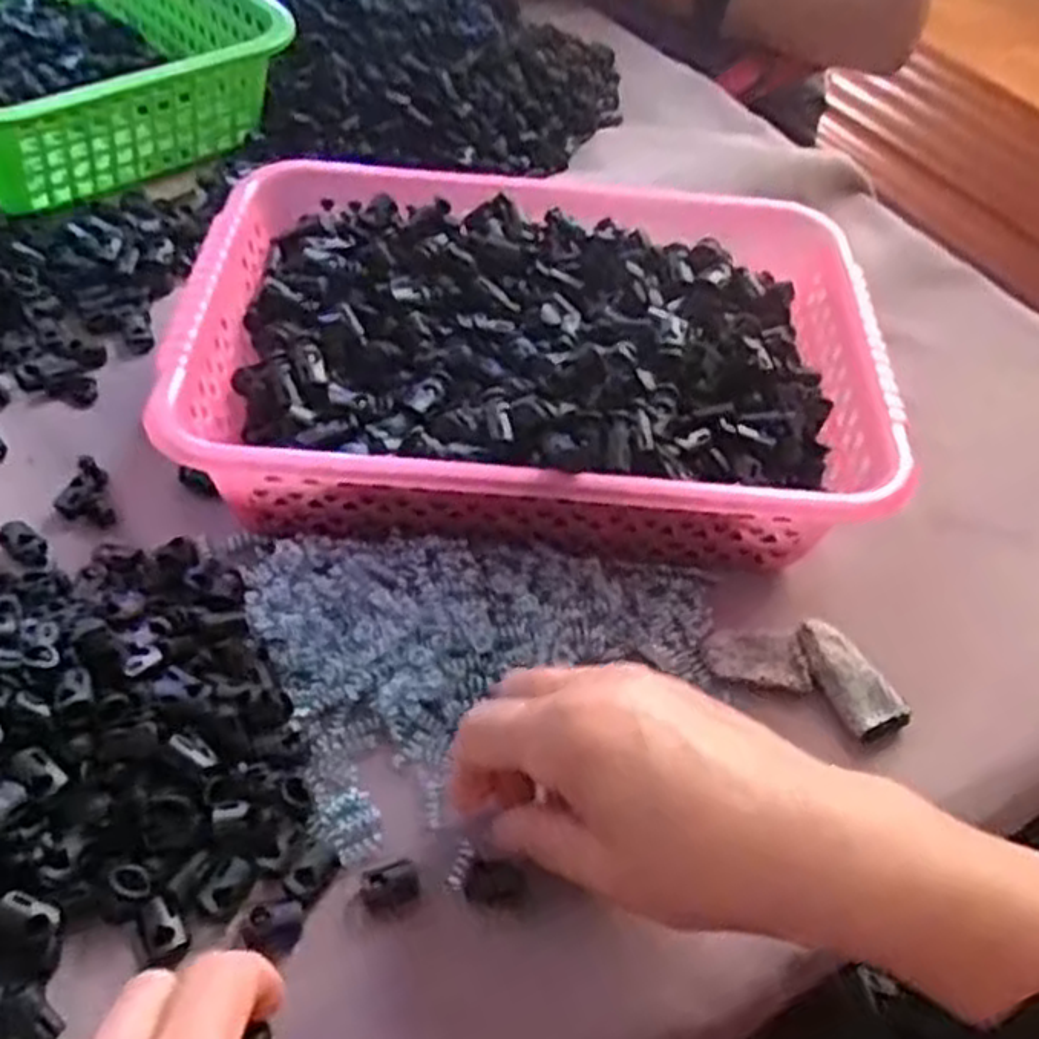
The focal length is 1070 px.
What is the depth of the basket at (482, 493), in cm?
51.3
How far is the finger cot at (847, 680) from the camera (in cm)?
44.5
